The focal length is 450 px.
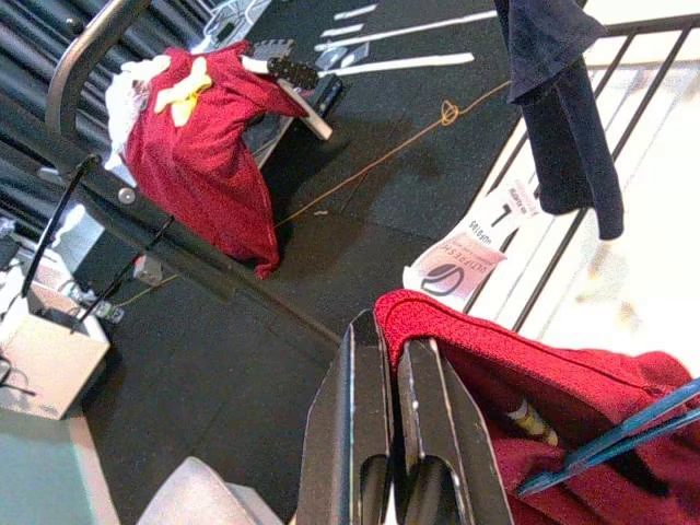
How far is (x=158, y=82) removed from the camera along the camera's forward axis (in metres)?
1.626

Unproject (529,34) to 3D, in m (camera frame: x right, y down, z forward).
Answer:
(0.170, -0.211, 0.413)

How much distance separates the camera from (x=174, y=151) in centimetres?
139.3

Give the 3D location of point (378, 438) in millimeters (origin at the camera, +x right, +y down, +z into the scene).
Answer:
(4, 27, 66)

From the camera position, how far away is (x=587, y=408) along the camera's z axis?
9.7 centimetres

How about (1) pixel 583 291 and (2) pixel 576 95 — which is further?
(1) pixel 583 291

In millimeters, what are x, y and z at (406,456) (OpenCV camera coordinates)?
(9, 30, 66)

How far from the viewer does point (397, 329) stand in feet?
0.279

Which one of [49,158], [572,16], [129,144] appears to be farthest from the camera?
[129,144]

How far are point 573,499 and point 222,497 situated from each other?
85.1cm

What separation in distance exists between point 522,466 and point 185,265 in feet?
0.960

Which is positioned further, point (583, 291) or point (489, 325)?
point (583, 291)

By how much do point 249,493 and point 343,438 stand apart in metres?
1.062

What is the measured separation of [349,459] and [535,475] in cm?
6.5

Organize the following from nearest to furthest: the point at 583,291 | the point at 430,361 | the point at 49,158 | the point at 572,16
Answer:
the point at 430,361, the point at 49,158, the point at 572,16, the point at 583,291

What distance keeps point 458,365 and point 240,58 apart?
1.504m

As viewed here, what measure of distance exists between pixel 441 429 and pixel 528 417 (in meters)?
0.043

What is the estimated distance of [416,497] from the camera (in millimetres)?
62

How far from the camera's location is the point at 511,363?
0.290 feet

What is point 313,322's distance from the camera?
17.64 inches

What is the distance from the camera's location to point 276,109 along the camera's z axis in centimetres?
139.5

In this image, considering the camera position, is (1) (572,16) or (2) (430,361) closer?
(2) (430,361)

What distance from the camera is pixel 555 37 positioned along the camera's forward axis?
39.9 cm
